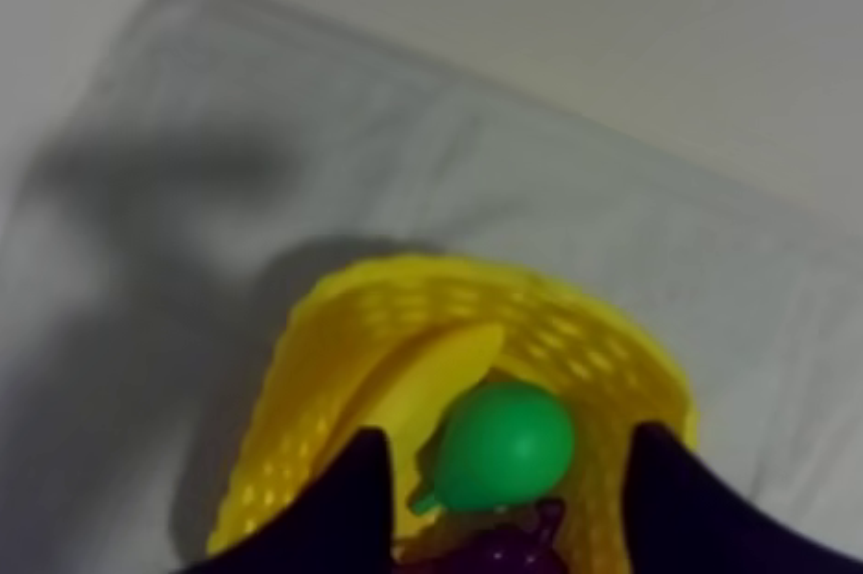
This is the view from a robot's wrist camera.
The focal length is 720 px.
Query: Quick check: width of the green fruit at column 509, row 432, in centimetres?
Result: 7 centimetres
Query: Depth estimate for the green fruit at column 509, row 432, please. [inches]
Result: 14 inches
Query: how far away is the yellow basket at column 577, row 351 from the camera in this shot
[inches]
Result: 14 inches
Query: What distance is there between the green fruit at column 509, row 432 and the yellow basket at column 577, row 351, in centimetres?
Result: 5 centimetres
